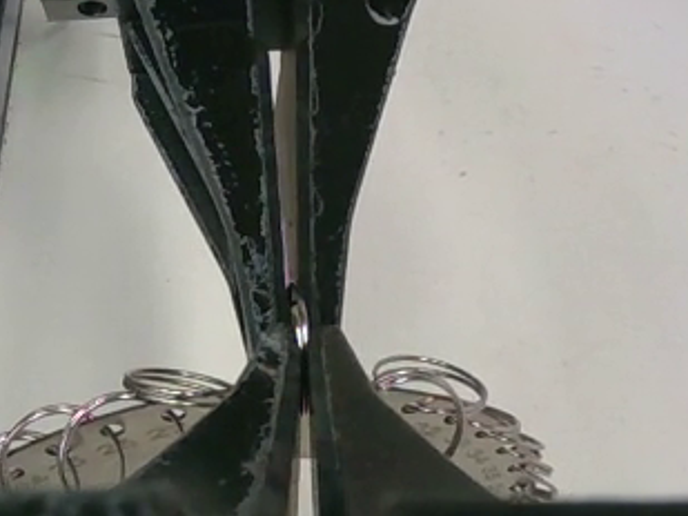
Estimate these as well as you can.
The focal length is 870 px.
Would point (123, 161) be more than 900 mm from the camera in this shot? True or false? false
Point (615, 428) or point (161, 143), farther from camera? Point (615, 428) is further.
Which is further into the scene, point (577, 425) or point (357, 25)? The farther one is point (577, 425).
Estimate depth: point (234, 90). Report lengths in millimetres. About 133 mm.
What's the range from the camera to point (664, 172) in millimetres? Estimated at 606 mm.
